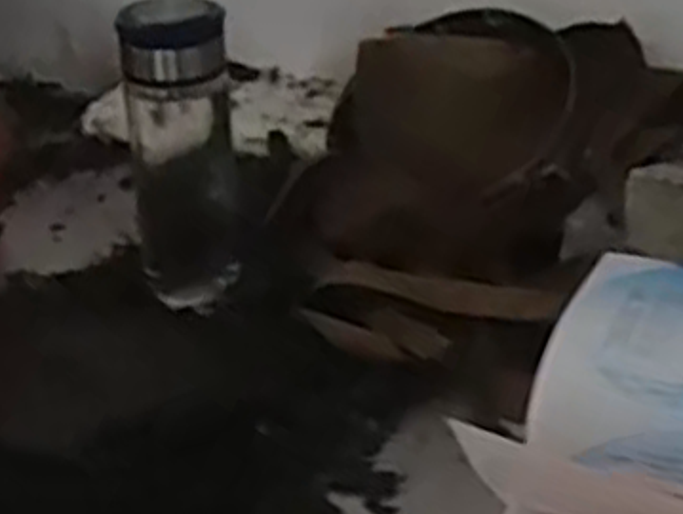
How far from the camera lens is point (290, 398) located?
28.34 inches

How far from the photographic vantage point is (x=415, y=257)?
834mm

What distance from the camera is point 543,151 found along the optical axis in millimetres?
839

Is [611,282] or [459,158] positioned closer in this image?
[611,282]

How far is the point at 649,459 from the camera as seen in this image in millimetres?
619

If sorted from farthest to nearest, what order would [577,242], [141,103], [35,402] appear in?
1. [577,242]
2. [141,103]
3. [35,402]

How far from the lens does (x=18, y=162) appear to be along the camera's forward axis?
1.027 m

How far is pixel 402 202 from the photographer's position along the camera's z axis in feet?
2.718

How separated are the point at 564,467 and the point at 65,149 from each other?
0.567 m

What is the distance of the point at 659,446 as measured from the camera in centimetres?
61.9

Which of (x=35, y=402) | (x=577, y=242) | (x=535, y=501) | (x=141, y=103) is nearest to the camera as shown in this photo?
(x=535, y=501)

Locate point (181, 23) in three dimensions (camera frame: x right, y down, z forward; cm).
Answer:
(-9.1, -13.3, 73.1)

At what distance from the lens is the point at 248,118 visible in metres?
0.993

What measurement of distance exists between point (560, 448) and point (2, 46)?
723 mm

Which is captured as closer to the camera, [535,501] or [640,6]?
[535,501]

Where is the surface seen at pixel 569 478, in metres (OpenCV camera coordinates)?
(0.112, 0.109, 0.622)

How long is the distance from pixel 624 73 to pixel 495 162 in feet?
0.385

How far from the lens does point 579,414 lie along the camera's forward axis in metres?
0.636

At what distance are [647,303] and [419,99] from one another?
0.751 feet

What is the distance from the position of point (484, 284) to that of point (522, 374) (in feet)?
0.302

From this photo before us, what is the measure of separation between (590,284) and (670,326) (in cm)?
6.8

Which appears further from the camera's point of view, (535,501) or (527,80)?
(527,80)

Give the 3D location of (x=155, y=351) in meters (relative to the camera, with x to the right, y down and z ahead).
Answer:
(-0.108, 0.055, 0.734)
